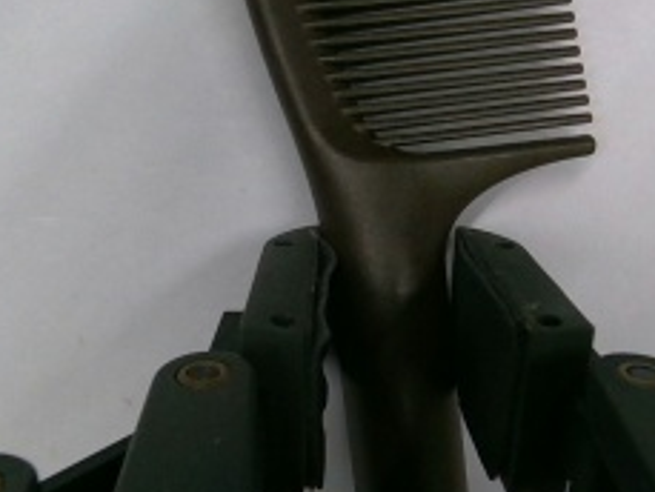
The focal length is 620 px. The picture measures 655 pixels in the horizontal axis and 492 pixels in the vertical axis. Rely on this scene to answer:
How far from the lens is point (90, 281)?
0.339ft

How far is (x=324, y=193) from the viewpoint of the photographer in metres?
0.087

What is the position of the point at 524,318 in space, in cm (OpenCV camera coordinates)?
(2.2, 0.8, 6.9)

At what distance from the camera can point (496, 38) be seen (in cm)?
8.8

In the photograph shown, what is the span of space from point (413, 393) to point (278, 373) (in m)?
0.027

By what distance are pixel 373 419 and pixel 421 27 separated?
0.056 metres

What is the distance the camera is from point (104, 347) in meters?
0.104

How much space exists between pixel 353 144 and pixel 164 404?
43mm

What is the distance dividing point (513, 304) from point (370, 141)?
0.100 ft

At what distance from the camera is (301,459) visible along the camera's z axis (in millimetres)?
71

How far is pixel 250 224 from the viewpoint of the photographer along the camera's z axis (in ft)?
0.335

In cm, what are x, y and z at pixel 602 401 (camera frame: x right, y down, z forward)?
(2.9, 1.7, 6.4)

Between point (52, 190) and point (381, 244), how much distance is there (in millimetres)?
55

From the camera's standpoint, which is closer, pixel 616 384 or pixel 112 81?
pixel 616 384

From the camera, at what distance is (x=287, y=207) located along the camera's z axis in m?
0.102

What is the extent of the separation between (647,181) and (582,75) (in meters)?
0.021

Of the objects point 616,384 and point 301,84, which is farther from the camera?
point 301,84

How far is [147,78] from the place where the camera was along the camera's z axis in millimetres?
100

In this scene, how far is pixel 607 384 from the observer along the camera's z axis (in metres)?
0.064

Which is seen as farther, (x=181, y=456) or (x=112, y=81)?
(x=112, y=81)

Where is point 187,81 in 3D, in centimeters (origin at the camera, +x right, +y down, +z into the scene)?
(-2.2, -2.6, 10.0)
